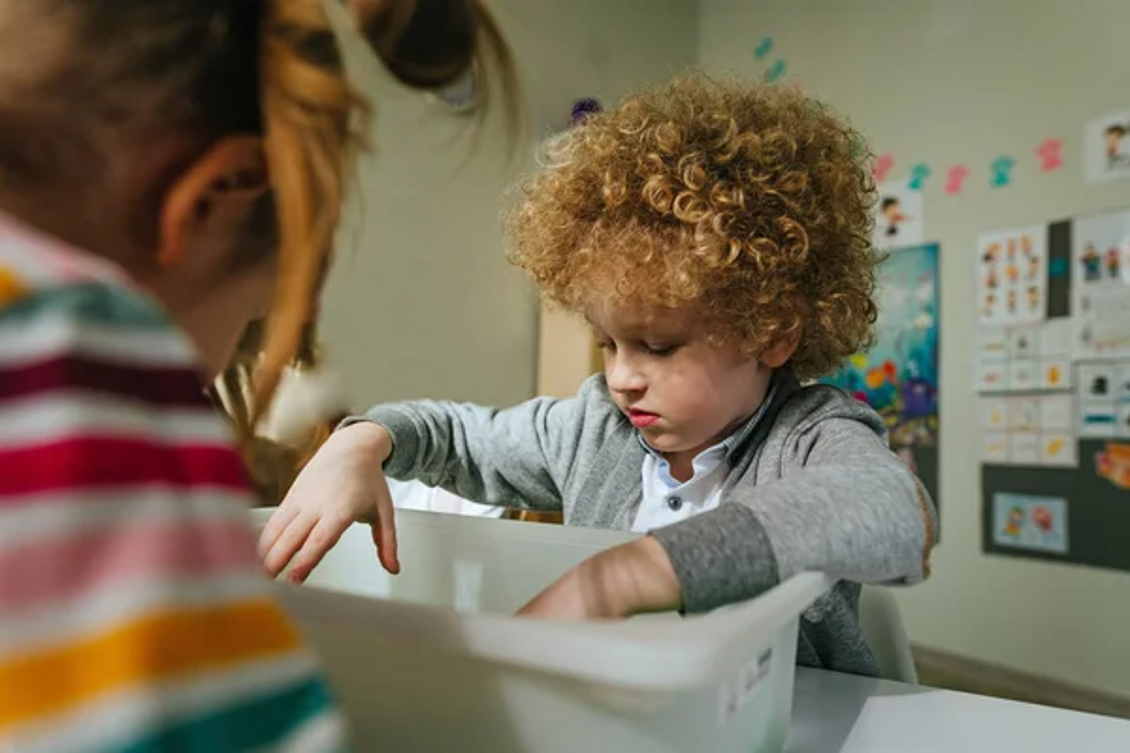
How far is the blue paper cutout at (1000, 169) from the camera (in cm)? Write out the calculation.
Endpoints: (1002, 154), (1002, 187)
Actual size: about 6.3 cm
Apparent size = 187 - 154 = 33 px
Focal length: about 860 px
Distance = focal length * actual size / apparent size = 860 * 6.3 / 33 = 164.2 cm
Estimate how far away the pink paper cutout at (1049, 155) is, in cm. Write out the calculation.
Endpoints: (1048, 138), (1048, 172)
Actual size: about 6.2 cm
Apparent size = 172 - 138 = 34 px
Distance = focal length * actual size / apparent size = 860 * 6.2 / 34 = 156.8 cm
